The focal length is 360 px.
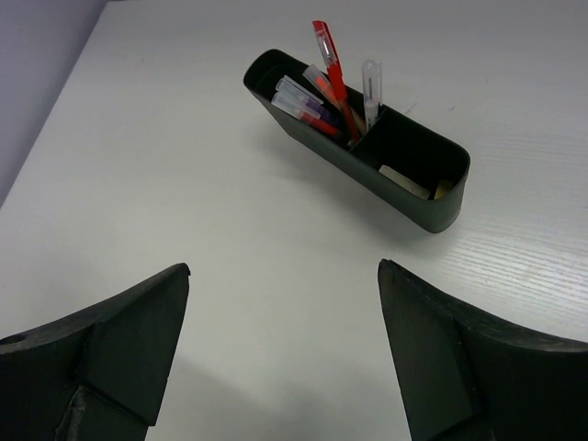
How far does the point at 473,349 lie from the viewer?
0.072 meters

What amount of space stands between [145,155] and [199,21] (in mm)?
244

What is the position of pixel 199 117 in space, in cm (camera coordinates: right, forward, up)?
(-13.7, 51.9, 15.2)

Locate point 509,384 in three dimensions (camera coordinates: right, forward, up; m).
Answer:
(0.036, 0.060, -0.027)

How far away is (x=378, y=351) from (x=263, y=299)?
0.132 m

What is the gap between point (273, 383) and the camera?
1.189 feet

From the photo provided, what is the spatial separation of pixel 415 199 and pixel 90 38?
73.4cm

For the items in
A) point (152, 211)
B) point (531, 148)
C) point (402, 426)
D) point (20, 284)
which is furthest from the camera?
point (20, 284)

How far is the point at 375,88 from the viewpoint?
0.285 meters

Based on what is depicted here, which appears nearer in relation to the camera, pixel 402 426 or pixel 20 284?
pixel 402 426

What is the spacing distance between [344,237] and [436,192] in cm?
10.5

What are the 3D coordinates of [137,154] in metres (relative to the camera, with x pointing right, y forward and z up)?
(-0.238, 0.543, 0.103)

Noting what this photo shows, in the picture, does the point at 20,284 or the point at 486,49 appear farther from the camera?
the point at 20,284

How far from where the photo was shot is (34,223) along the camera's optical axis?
585 mm

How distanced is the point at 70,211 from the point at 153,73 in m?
0.259

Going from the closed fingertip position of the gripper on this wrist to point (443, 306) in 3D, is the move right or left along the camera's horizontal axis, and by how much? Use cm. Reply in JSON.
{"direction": "right", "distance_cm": 4.4}

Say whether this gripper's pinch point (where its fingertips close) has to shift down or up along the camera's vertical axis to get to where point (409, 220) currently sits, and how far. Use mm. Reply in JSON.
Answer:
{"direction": "up", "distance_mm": 22}

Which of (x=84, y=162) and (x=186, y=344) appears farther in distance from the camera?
(x=84, y=162)

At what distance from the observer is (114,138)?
57.6 cm

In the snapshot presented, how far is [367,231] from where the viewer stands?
1.231ft

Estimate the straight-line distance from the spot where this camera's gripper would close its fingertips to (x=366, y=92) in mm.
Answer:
196

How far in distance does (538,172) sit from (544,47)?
13.8 centimetres

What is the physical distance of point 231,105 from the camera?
50.2 cm

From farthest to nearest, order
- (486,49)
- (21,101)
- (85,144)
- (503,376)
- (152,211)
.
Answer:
(21,101)
(85,144)
(152,211)
(486,49)
(503,376)

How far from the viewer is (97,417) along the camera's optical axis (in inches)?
3.24

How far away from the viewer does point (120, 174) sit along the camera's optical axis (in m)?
0.543

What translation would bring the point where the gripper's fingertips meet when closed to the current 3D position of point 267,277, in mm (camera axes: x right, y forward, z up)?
(-26, 251, -41)
